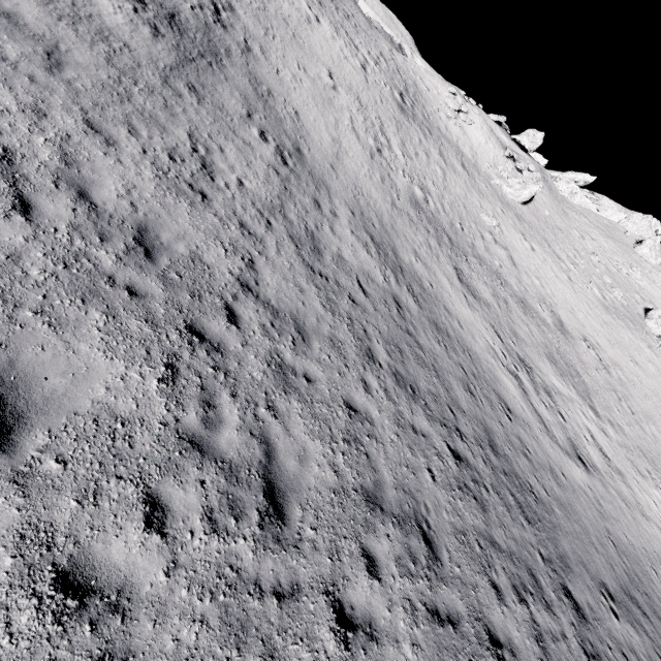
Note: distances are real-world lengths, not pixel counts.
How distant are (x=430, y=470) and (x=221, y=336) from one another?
21.4ft

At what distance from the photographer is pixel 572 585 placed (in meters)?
10.1

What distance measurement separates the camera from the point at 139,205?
25.0ft

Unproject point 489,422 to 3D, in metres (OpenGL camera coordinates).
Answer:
(6.04, -3.52, -12.59)

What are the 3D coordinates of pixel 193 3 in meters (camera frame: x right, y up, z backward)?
(-5.84, 13.96, -14.11)

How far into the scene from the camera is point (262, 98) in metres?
14.4

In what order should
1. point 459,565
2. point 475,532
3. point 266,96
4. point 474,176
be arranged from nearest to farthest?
point 459,565 → point 475,532 → point 266,96 → point 474,176

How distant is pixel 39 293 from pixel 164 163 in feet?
17.1

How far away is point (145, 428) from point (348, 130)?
19.9 m

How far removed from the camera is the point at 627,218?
51438 mm

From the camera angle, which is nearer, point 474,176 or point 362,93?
point 362,93

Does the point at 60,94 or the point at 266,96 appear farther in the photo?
the point at 266,96

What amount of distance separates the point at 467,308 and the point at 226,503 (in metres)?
16.2

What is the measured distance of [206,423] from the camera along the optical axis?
587 centimetres

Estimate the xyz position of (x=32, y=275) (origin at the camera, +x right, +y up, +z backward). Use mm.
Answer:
(-4892, 907, -5426)

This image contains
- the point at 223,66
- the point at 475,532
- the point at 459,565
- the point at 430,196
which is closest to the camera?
the point at 459,565

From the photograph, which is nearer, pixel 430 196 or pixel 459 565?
pixel 459 565

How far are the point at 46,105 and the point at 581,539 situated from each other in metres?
20.5

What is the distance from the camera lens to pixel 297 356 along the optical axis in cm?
823

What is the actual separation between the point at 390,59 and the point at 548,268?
2617 cm

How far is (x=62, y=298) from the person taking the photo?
551 cm

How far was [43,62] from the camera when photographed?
7.93 m

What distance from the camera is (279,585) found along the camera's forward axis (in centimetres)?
521
